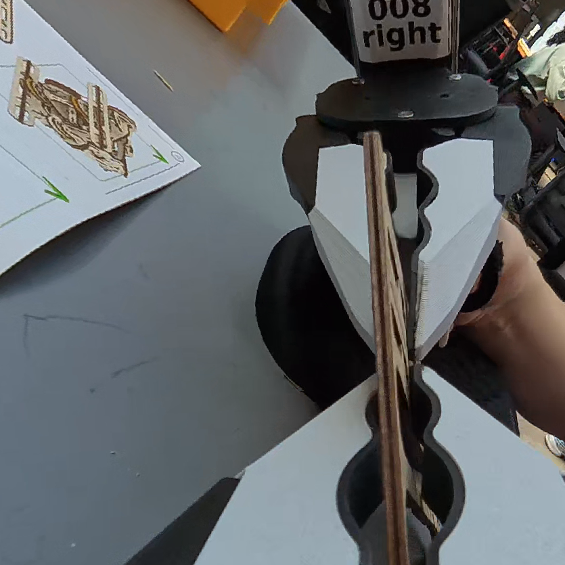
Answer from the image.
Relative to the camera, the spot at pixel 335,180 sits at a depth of 7.9 inches.
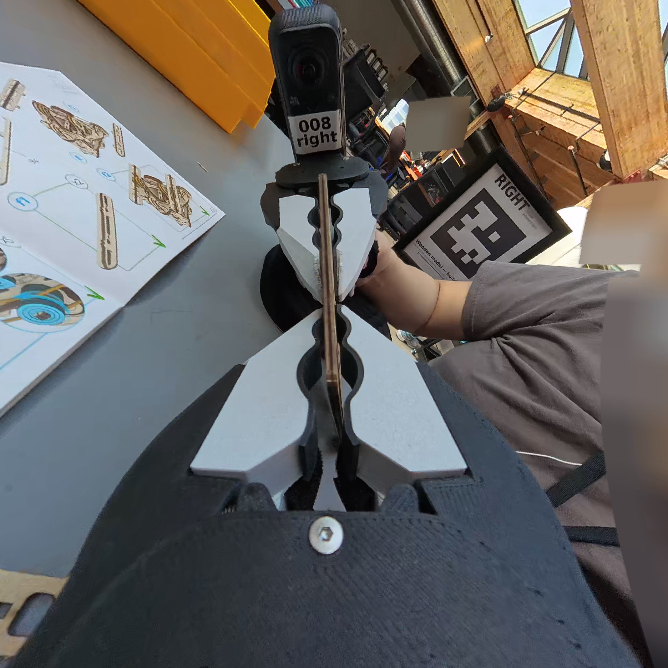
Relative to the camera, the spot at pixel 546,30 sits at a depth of 189.5 inches.
